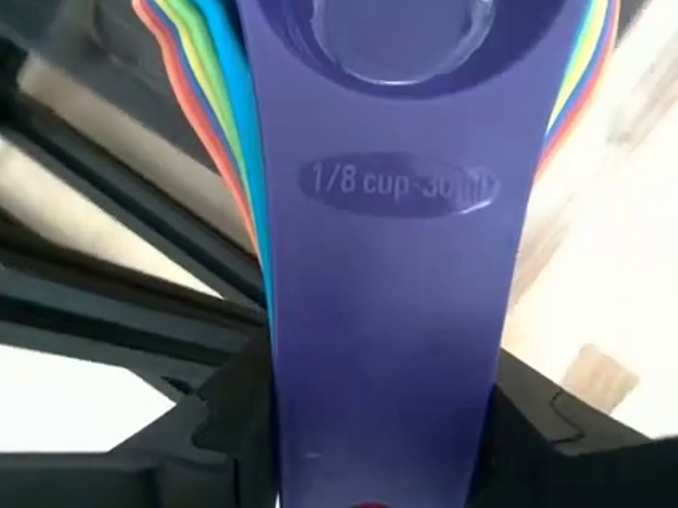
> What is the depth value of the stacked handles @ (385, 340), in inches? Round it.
3 in.
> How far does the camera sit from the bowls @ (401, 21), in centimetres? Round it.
6 cm.
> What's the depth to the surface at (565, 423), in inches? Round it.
3 in.
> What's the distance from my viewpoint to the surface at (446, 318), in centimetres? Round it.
7 cm.
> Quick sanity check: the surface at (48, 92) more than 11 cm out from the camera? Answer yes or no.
Yes.
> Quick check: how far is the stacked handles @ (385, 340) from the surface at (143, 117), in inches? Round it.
7 in.
